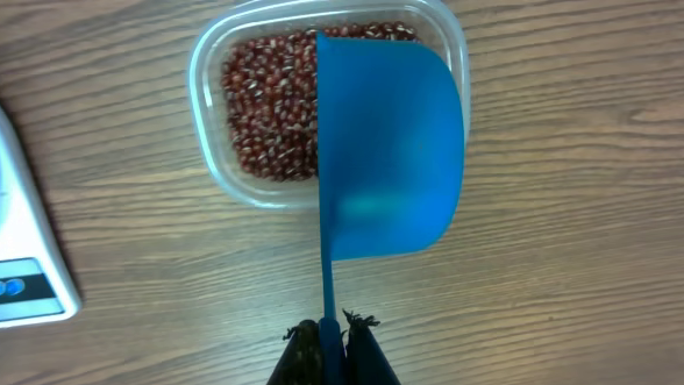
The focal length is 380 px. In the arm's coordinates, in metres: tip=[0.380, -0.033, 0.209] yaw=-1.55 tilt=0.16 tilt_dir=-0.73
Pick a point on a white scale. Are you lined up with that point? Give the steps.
White scale: at (26, 291)
Where the gripper would land: (320, 187)
Offset right in the image ≈ -0.230 m
Offset up in the image ≈ -0.091 m
Image right, in the arm's axes = (cos(yaw), sin(yaw)) = (cos(-1.55), sin(-1.55)) = (0.021, -1.000)
Image up, in the arm's axes = (-sin(yaw), cos(yaw)) = (1.000, 0.021)
Move = offset right * image right + offset up * image up = -0.230 * (0.021, -1.000) + (-0.091) * (1.000, 0.021) = (-0.096, 0.228) m
Target = tip + move = (0.380, -0.033) + (-0.096, 0.228) = (0.284, 0.195) m
Length of the move = sqrt((-0.096)^2 + 0.228^2) = 0.247 m
Lined up (within 0.02 m)? 0.247 >= 0.02, so no
